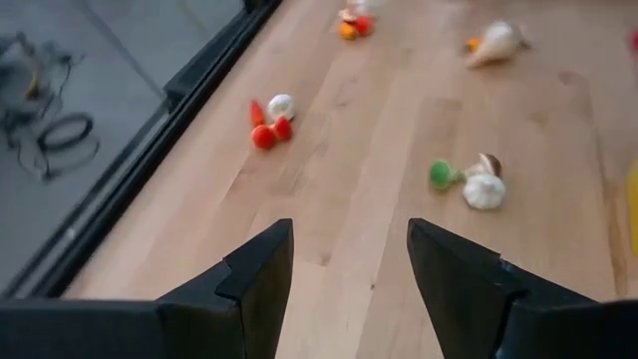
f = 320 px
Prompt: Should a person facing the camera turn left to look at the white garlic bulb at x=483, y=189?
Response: Yes.

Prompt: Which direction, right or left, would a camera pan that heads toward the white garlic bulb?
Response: Right.

